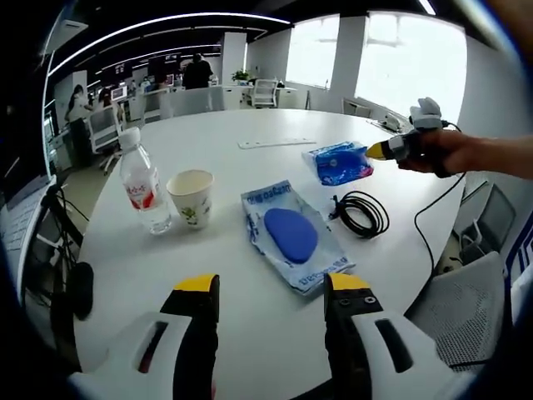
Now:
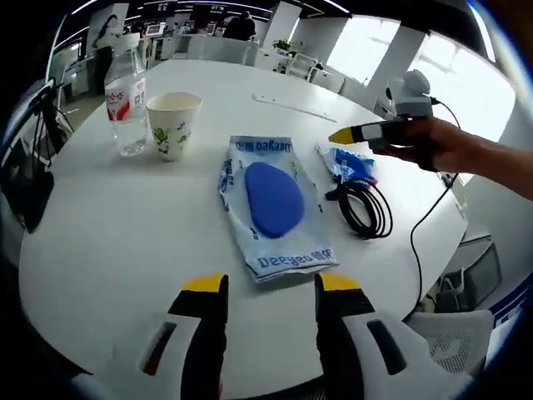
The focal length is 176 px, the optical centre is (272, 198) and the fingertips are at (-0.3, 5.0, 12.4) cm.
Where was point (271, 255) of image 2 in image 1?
[306, 274]
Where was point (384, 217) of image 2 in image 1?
[380, 215]
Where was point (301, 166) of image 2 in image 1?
[303, 200]
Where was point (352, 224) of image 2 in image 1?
[356, 230]
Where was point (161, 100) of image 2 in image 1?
[178, 183]
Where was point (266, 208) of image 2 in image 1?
[291, 243]
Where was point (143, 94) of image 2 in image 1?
[159, 180]
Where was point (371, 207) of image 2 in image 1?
[367, 210]
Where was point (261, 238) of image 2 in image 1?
[296, 266]
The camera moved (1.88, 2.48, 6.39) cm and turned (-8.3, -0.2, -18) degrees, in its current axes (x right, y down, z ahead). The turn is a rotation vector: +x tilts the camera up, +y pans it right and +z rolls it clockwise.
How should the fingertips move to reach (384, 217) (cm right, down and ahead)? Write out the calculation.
In image 1: (380, 215)
Lens distortion: too large to triangulate
Depth by eye ≈ 25.9 cm
Right of the camera ≈ 19.4 cm
Down from the camera ≈ 3.4 cm
Offset = (right, down, depth) - fingertips = (19.4, 3.4, 25.9) - (-0.3, 5.0, 12.4) = (19.7, -1.6, 13.5) cm
Would closing now pinch that exact spot? no
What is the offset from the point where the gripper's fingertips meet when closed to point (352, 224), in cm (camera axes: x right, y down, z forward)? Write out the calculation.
In image 1: (356, 230)
Lens distortion: small
Without the rotation = (356, 230) rotated by (8.3, 0.2, 18) degrees = (345, 228)
Shift in x = 345 - 352 = -7 px, too small to triangulate
Depth by eye ≈ 23.2 cm
Right of the camera ≈ 11.6 cm
Down from the camera ≈ 3.8 cm
Offset = (right, down, depth) - fingertips = (11.6, 3.8, 23.2) - (-0.3, 5.0, 12.4) = (11.9, -1.2, 10.8) cm
Would closing now pinch that exact spot? no
